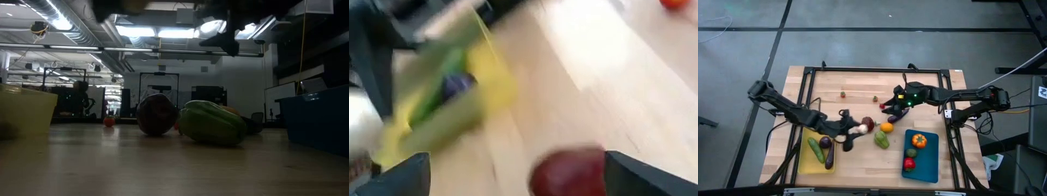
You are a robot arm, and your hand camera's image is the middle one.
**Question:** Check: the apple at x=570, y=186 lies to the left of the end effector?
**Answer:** no

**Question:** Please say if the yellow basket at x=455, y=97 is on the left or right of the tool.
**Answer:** From what I can see, left.

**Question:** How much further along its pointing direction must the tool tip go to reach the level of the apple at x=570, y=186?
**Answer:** Roughly 12.9 cm ahead of the tips.

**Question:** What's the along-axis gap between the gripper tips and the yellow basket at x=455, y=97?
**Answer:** The yellow basket at x=455, y=97 is 36.2 cm ahead.

